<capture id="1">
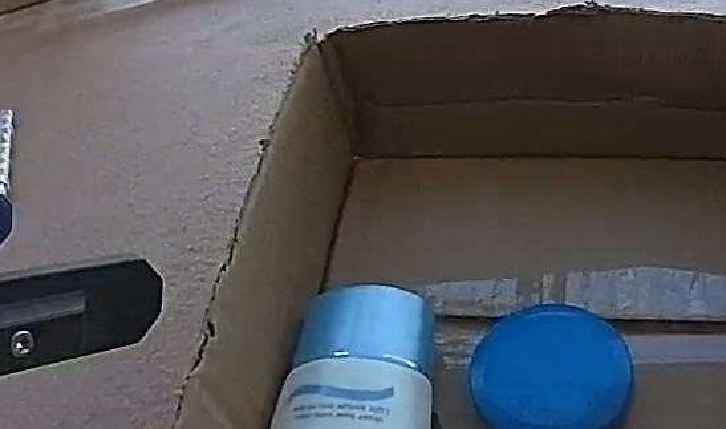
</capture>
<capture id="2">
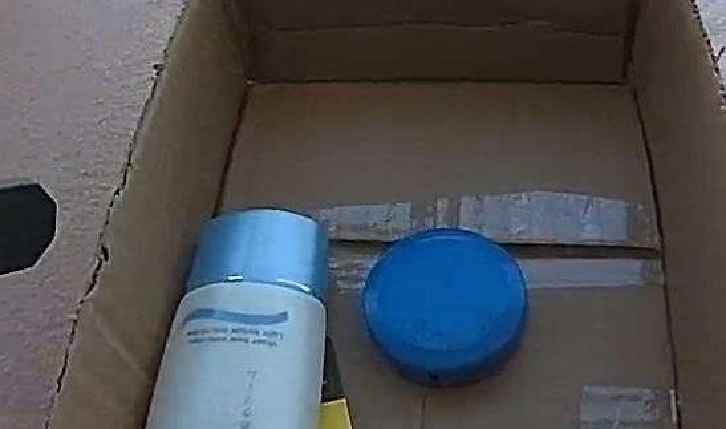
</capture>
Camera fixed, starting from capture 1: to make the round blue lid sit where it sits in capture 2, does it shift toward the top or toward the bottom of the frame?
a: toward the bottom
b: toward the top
b
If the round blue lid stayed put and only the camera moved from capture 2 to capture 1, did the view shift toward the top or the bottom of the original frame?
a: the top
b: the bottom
a
